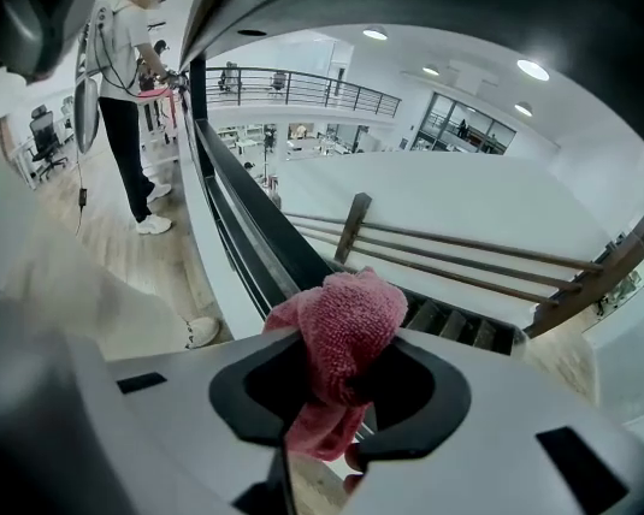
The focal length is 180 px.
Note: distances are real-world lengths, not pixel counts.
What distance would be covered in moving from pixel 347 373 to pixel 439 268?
184.0 cm

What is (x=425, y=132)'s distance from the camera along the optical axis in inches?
232.62

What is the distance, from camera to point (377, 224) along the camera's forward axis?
1985mm

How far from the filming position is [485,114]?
374.5cm

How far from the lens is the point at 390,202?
173.4 centimetres

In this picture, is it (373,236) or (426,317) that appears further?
(373,236)

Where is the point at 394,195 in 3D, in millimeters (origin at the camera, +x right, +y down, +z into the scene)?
(721, -616, 1667)

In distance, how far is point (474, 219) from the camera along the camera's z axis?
3.702ft

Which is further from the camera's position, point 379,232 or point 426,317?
point 379,232

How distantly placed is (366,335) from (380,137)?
9438mm

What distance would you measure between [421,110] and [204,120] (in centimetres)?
852.2

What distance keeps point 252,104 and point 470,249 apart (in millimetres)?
5260

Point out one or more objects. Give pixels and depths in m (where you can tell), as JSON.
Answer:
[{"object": "person", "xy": [123, 39]}, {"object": "pink cloth", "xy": [343, 335], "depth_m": 0.083}]

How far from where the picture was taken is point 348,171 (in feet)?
6.659

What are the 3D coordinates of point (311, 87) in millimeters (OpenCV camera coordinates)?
(-447, -4961, 4045)

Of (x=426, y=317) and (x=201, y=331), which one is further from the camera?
(x=426, y=317)

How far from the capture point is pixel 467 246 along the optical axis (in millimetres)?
1215

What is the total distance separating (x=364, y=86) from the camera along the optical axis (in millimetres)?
4578
